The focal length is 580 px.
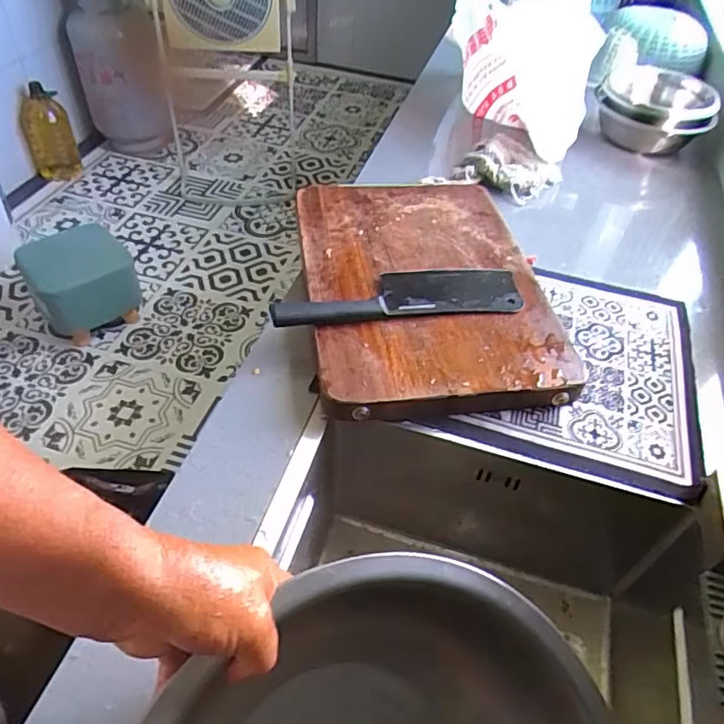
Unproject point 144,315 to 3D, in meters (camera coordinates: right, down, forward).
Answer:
(-0.695, -0.149, 1.856)

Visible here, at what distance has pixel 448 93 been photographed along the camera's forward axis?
3.737ft

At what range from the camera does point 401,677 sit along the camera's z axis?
0.442 metres

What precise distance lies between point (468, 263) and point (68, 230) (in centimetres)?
185.1

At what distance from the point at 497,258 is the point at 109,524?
1.851 ft

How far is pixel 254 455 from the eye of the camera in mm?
546

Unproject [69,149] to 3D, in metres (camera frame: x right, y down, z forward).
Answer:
(-1.213, -0.880, 2.404)

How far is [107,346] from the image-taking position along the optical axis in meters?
1.748

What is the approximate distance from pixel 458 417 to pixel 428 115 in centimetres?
82.9

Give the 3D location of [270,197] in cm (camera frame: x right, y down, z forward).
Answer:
(-36.7, -65.7, 231.7)

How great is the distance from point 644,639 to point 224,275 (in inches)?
65.83

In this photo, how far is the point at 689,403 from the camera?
62.4cm

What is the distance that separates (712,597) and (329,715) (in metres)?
0.322

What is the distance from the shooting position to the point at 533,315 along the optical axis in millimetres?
659

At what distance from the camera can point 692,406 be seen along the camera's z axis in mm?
622

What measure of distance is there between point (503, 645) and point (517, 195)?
26.25 inches

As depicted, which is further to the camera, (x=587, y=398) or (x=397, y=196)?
(x=397, y=196)

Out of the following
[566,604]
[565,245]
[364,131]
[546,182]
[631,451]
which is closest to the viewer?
[631,451]

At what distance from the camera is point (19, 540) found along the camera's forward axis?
0.265 metres

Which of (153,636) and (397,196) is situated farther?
(397,196)

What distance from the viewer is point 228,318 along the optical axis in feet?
6.066

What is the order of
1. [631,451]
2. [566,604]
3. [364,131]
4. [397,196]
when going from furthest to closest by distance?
[364,131]
[397,196]
[566,604]
[631,451]

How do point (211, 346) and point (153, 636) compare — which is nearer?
point (153, 636)
